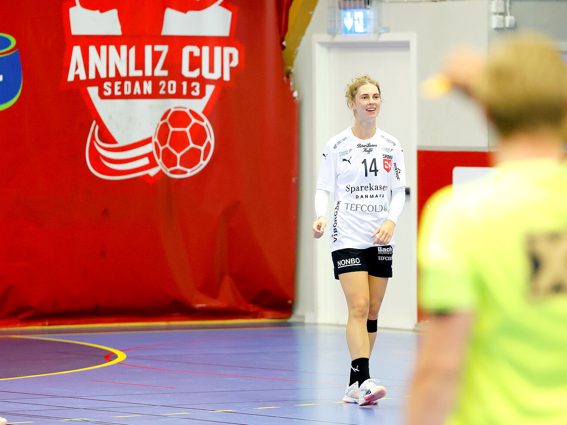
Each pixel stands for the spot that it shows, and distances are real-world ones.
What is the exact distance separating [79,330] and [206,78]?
2969mm

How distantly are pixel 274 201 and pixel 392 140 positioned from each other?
854cm

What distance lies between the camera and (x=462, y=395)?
397 cm

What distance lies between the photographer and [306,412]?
13.1 meters

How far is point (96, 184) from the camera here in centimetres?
2177

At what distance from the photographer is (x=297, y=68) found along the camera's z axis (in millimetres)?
22901

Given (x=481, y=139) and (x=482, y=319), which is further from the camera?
(x=481, y=139)

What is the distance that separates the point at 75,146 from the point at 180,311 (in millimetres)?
2146

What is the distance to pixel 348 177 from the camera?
14.0m

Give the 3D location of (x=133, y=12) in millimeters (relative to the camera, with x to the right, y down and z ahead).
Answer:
(-1536, -2057, 21839)

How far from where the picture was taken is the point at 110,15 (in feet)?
71.3

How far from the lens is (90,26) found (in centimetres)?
2161

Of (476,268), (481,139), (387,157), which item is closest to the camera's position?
(476,268)

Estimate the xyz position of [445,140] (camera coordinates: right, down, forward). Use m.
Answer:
(1.60, -0.71, 21.01)

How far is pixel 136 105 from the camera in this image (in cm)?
2198

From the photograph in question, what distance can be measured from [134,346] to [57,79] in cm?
331

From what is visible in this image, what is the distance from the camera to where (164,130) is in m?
22.1

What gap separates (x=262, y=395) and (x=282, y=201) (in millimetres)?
8634

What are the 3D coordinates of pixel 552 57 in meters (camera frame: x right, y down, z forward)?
(0.48, -0.28, 3.79)

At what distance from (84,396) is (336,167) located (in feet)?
7.51

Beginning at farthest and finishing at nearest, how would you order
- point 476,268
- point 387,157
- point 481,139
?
point 481,139 → point 387,157 → point 476,268

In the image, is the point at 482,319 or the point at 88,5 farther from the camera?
the point at 88,5

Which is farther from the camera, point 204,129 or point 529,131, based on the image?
point 204,129
